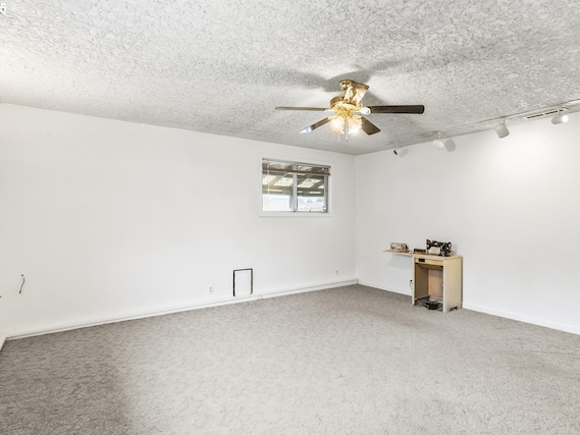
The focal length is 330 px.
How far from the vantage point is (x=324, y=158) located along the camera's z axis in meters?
6.16

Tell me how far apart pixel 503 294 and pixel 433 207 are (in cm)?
159

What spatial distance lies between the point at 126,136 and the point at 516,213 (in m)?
5.18

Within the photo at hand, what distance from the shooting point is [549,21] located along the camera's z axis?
2.04m

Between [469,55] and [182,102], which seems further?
[182,102]

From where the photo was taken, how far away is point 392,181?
594 centimetres

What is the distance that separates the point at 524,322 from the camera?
4.19 m

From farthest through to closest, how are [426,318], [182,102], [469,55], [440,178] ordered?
[440,178] → [426,318] → [182,102] → [469,55]

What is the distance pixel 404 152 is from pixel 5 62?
528 centimetres

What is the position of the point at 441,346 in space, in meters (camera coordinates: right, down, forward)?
(1.54, 1.31, 3.35)

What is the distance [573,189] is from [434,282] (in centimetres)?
222

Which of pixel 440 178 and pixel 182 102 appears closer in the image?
pixel 182 102

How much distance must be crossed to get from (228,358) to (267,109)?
8.71ft

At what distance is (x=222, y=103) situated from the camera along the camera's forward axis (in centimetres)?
355

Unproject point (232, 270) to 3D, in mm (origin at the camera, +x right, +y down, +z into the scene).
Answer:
(-885, 821, 5072)

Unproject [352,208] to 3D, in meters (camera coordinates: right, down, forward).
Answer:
(1.24, -0.18, 6.58)

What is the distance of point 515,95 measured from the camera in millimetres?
3293

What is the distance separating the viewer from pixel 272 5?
6.18 ft

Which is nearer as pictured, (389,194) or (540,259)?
(540,259)

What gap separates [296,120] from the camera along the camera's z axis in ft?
13.7

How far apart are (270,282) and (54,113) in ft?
12.3

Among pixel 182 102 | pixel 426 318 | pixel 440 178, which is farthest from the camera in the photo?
pixel 440 178

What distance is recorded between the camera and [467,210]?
488 centimetres
